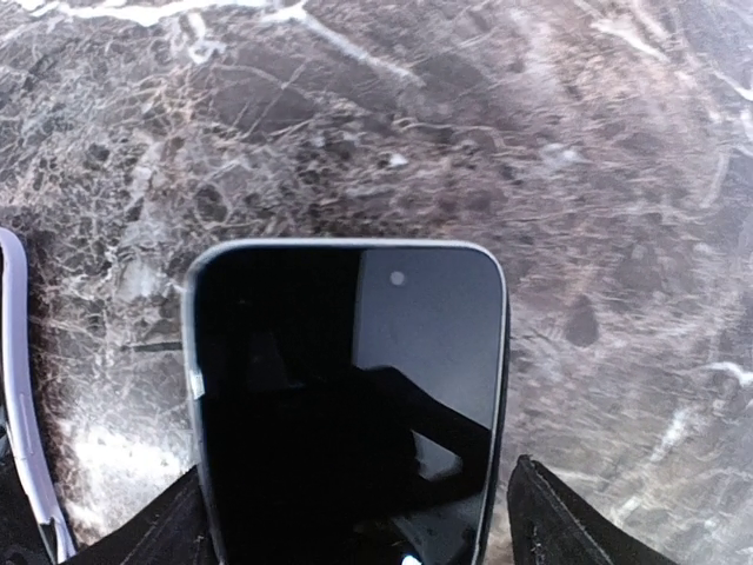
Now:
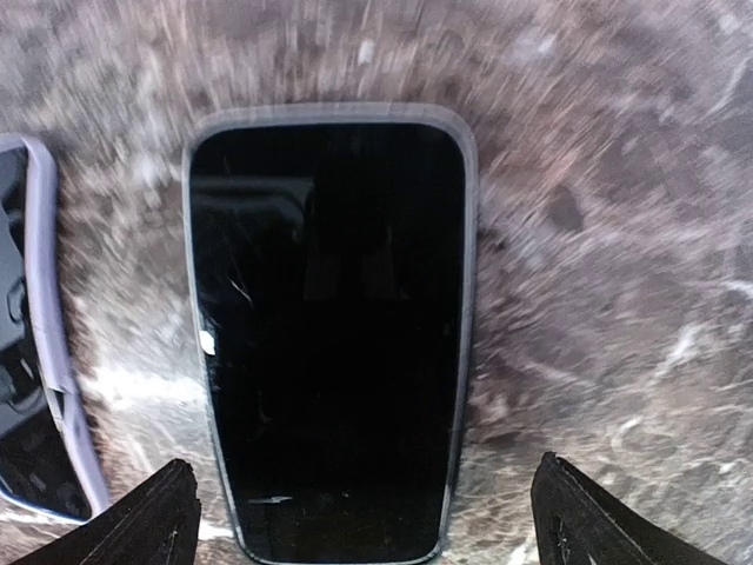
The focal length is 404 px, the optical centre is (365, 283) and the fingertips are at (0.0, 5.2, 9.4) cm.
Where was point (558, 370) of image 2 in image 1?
[570, 470]
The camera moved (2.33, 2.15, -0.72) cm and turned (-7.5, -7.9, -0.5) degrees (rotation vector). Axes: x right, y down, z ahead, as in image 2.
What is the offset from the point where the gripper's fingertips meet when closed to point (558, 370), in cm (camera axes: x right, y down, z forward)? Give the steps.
In image 1: (570, 470)
Lens distortion: too large to triangulate
Depth by eye ≈ 12.3 cm
Right of the camera ≈ 6.5 cm
Down from the camera ≈ 2.9 cm
Offset = (right, down, depth) − fingertips = (6.5, 2.9, 12.3) − (0.0, 5.2, 9.4) = (6.5, -2.3, 2.9) cm
Would the fingertips close on that exact spot? no
